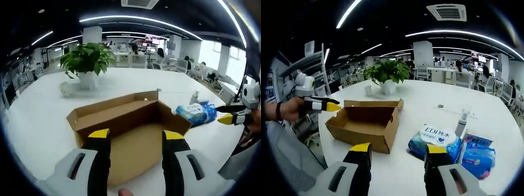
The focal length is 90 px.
(1) Calculate the distance from the potted plant @ (87,61) to the brown cardboard shoe box @ (122,118). (in mm) No need to be exact.
Solution: around 367 mm
(2) How far would I have to move to get from the small cup @ (64,88) to the soft blue wipes pack @ (196,114) in a straight line, in mm? No need to be exact.
Solution: around 691 mm
(3) How far back from the lens is the point at (147,160), in mm? No need to be exact.
Solution: around 195 mm
(4) Find the distance between the soft blue wipes pack @ (196,114) and the camera. (in mm) No need to be exact.
Solution: around 274 mm
(5) From the camera, how far is the potted plant @ (87,61), in mm? No need to be exact.
Solution: around 399 mm
(6) Depth reading at the point at (76,125), in mm? No need to be exact.
Solution: around 206 mm
(7) Quick one: depth of the brown cardboard shoe box @ (122,118), in mm? No need to be exact.
Solution: around 245 mm
